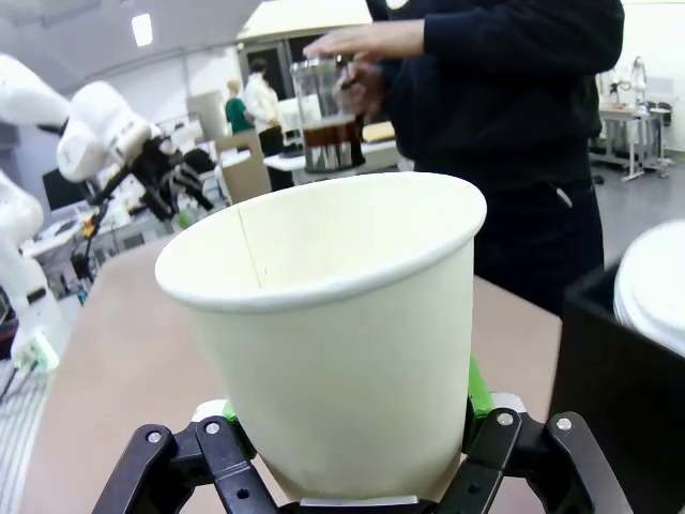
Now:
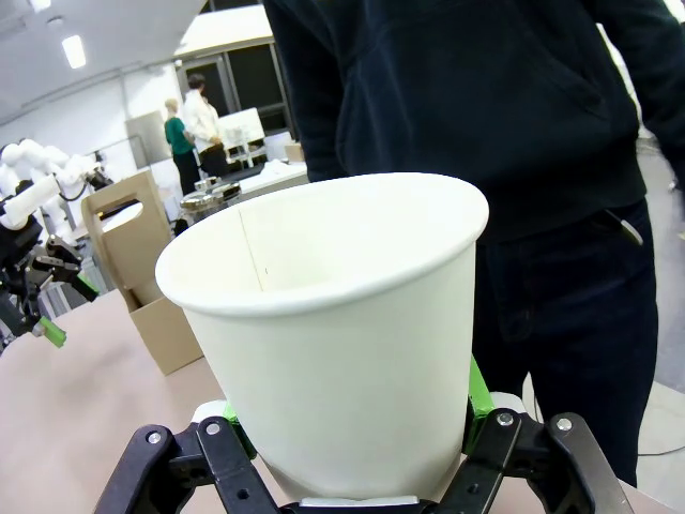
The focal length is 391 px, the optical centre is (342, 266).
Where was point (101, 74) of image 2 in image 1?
[165, 52]
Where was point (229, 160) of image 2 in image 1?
[285, 142]
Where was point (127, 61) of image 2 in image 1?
[191, 42]
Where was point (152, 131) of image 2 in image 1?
[212, 109]
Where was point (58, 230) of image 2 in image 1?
[124, 191]
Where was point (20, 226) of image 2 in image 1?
[173, 153]
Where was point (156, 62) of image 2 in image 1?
[219, 44]
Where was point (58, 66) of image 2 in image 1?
[124, 43]
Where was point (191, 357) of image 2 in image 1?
hidden
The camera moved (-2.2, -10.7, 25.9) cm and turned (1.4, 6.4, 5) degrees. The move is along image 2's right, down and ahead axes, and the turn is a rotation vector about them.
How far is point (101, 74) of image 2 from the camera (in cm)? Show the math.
Same point in image 1: (165, 52)
Lens distortion: too large to triangulate
Depth by eye ≈ 463.3 cm
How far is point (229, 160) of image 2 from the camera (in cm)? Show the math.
Same point in image 1: (285, 142)
Lens distortion: small
With the camera's turn undone = (285, 142) rotated by (-1.4, -6.4, -5) degrees = (230, 157)
Shift in y = 157 - 160 = -3 px, too small to triangulate
Depth by eye ≈ 464.0 cm
